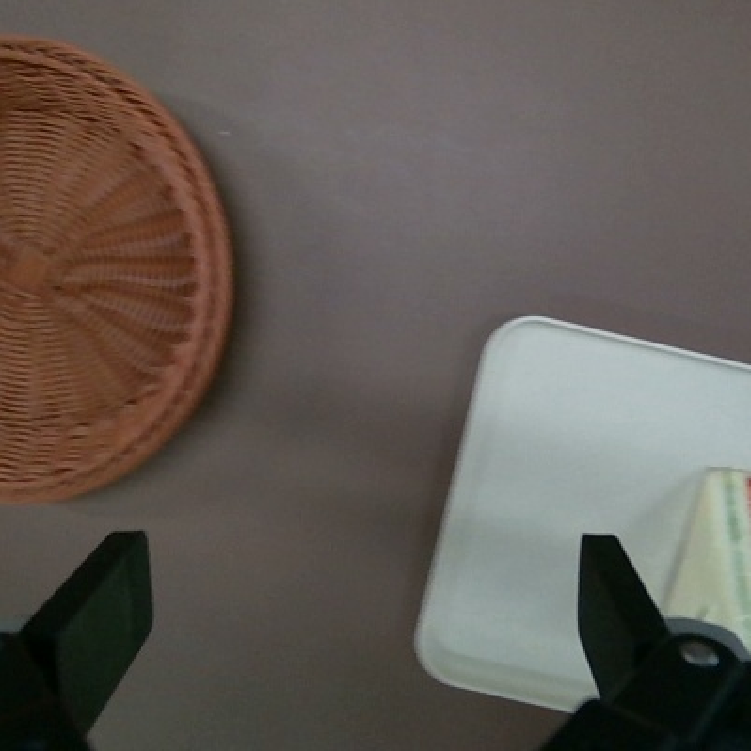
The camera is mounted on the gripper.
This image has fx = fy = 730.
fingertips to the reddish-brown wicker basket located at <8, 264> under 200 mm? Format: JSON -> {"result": false}
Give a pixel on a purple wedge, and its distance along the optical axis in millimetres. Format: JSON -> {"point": null, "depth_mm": null}
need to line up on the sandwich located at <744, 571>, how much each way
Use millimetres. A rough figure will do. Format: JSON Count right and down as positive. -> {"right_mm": 214, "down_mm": 158}
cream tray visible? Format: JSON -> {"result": true}
